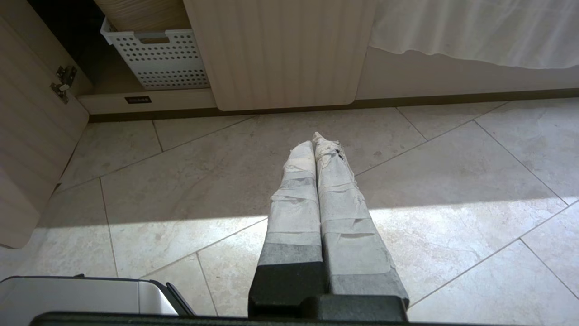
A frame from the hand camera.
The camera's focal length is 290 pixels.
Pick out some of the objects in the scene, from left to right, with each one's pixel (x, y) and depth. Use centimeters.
1. white plastic basket: [177, 64], 82.3 cm
2. wooden cabinet: [255, 54], 72.3 cm
3. white curtain: [531, 34], 71.0 cm

